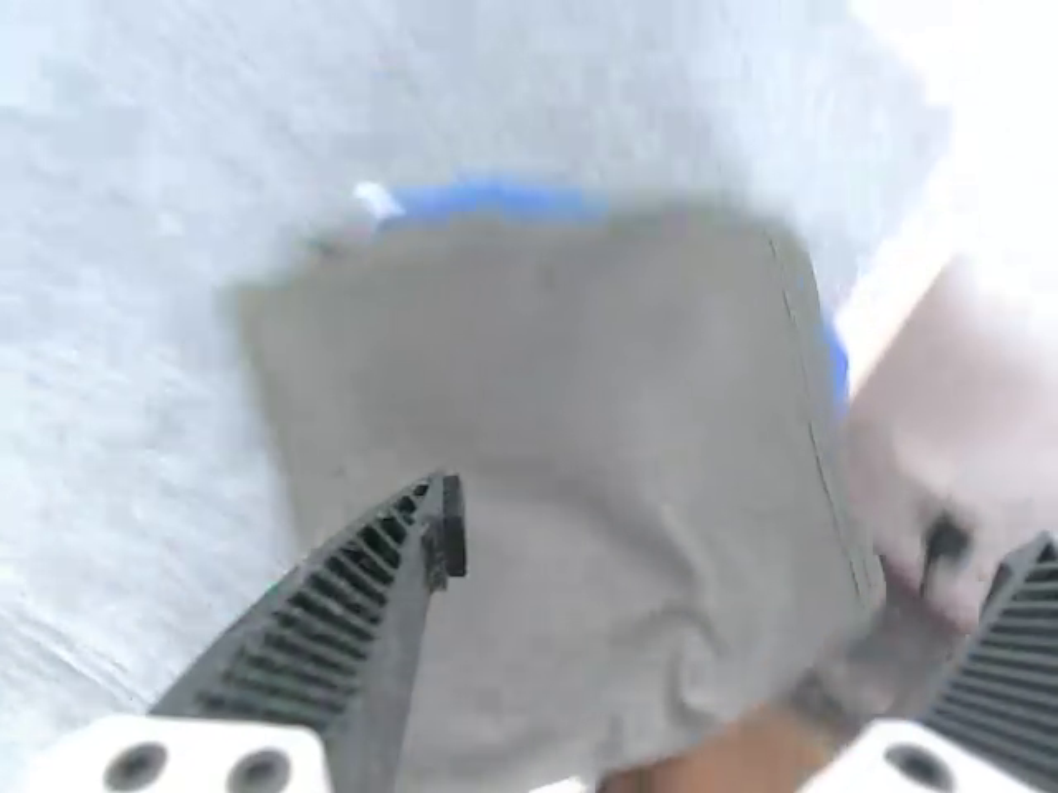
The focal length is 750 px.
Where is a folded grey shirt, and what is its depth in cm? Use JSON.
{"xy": [561, 479], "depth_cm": 29.4}
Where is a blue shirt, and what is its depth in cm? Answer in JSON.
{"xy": [480, 200], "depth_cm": 30.3}
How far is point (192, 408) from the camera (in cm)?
29.0
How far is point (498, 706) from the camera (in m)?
0.292
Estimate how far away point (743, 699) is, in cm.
29.6
